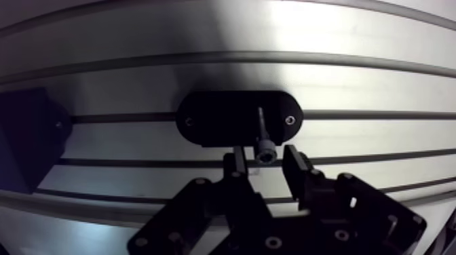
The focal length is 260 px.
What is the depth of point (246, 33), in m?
0.18
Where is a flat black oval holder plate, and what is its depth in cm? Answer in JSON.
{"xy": [217, 119], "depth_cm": 20.7}
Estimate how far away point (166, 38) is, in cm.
18.7
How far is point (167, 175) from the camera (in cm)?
25.1
